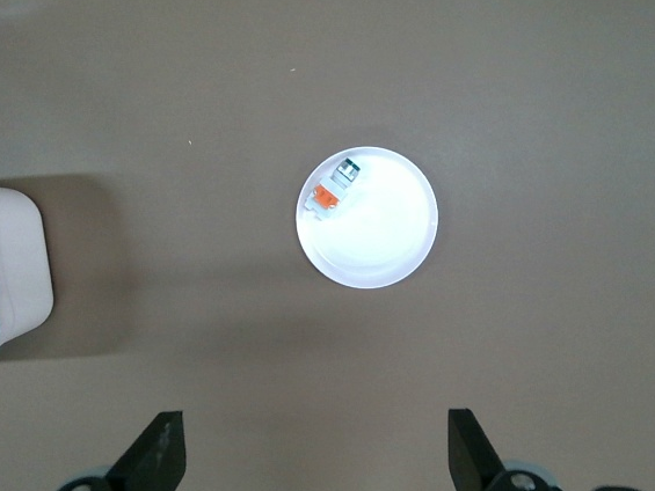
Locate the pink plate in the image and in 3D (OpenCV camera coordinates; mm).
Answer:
[388, 242], at (82, -4, 597)

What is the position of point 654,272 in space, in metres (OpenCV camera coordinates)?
(0.435, 0.036, 0.574)

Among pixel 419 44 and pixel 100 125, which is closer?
pixel 419 44

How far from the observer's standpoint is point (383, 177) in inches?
23.21

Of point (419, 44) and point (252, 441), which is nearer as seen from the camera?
point (419, 44)

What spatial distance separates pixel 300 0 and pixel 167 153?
0.266 meters

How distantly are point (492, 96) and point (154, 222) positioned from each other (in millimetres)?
481

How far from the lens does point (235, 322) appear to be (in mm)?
630

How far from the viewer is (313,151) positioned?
0.600 metres

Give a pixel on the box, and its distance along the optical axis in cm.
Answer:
(6, 264), 53.9 cm

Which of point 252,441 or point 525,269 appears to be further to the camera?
point 252,441

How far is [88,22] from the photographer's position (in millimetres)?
611

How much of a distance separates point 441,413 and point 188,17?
2.084ft

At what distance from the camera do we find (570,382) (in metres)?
0.597

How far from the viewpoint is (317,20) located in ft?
1.918

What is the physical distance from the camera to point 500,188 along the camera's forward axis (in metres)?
0.582

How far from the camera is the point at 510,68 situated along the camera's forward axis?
568 millimetres

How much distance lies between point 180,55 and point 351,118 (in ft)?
0.796

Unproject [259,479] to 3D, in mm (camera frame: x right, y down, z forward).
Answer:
(-100, 343, 649)
